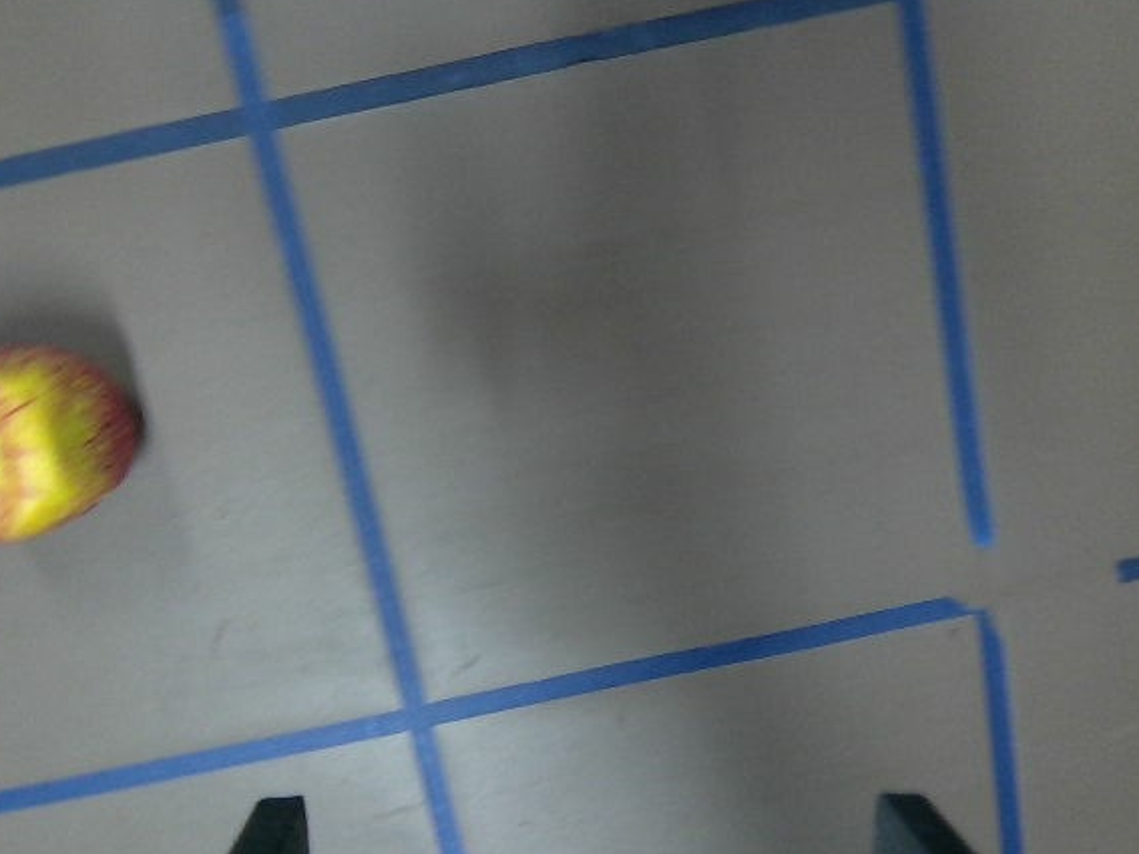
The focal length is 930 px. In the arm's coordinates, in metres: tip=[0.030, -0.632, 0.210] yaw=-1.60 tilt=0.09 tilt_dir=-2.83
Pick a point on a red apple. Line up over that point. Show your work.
Red apple: at (3, 441)
Spot straight below the gripper: (538, 515)
Gap right in the picture: about -0.174 m
Gap up in the picture: about 0.042 m
Picture right, in the arm's axes = (cos(yaw), sin(yaw)) = (cos(-1.60), sin(-1.60)) = (-0.029, -1.000)
Picture up, in the arm's axes = (-sin(yaw), cos(yaw)) = (1.000, -0.029)
Move = gap right * picture right + gap up * picture up = -0.174 * (-0.029, -1.000) + 0.042 * (1.000, -0.029) = (0.047, 0.173) m
New position = tip + move = (0.030, -0.632) + (0.047, 0.173) = (0.077, -0.459) m
Length of the move = sqrt(0.047^2 + 0.173^2) = 0.179 m
Lined up already (within 0.02 m)? 0.179 >= 0.02, so no
